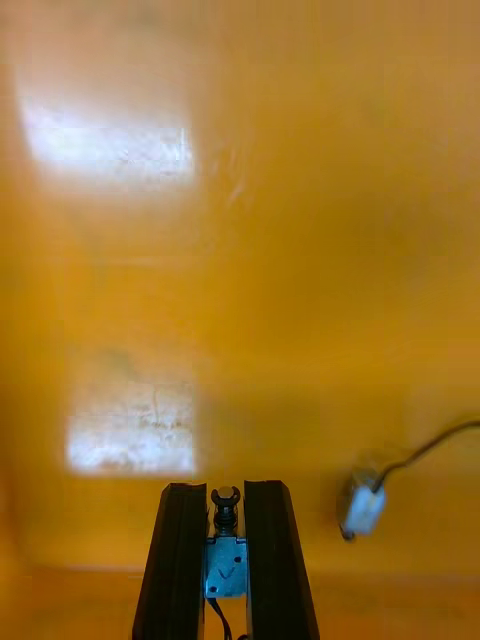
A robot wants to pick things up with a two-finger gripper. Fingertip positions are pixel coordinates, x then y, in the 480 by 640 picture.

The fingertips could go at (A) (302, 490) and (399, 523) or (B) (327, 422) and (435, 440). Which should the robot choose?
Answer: A

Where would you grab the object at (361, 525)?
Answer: [[313, 493], [396, 513]]

